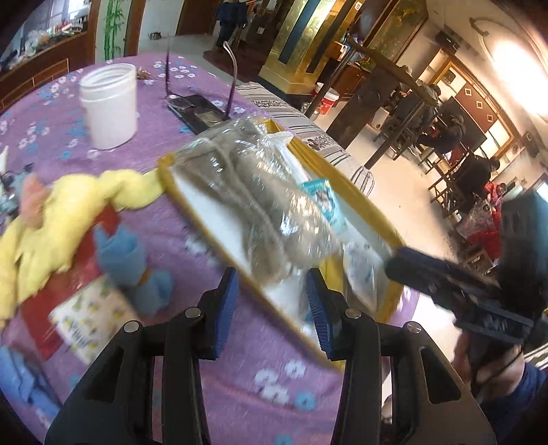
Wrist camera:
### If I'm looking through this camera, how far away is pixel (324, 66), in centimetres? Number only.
174.7

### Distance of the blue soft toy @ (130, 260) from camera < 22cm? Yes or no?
yes

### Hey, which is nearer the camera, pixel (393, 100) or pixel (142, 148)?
pixel (142, 148)

